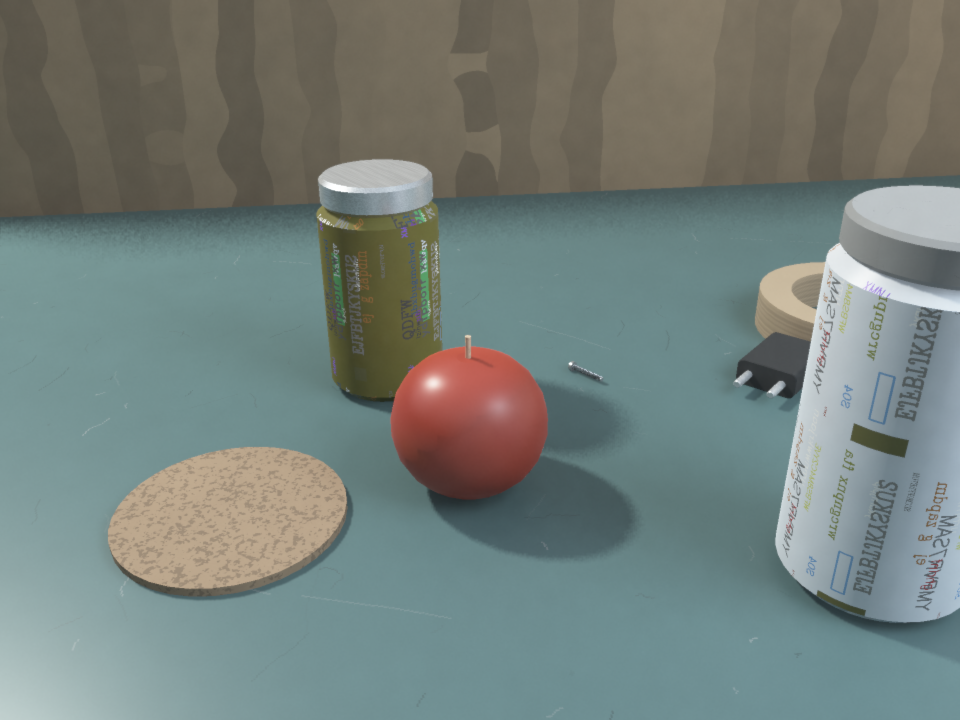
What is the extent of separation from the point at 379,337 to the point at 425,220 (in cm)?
6.5

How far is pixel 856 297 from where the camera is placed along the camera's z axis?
0.29 meters

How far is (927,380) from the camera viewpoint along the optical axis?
0.28 m

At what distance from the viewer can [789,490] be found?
1.129 feet

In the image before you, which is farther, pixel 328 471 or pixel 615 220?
pixel 615 220

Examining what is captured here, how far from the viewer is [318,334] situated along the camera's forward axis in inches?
22.02

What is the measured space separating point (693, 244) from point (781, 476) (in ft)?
1.05

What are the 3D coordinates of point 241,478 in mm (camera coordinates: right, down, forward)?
(-111, 55, 412)

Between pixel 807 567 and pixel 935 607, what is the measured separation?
45 millimetres

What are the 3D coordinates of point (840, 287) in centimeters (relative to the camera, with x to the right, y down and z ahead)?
(12.1, -2.4, 29.5)

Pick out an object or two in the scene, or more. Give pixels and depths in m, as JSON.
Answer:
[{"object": "coaster", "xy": [227, 521], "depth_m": 0.383}, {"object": "jar", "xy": [379, 273], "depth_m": 0.442}]

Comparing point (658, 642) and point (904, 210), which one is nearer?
point (904, 210)

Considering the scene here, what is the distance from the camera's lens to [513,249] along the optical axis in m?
0.69

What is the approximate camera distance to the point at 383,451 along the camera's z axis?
439 millimetres

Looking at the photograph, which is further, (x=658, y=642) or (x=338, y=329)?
(x=338, y=329)

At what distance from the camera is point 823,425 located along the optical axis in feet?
1.03

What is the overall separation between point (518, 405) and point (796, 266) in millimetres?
305

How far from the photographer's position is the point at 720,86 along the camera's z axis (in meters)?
0.80
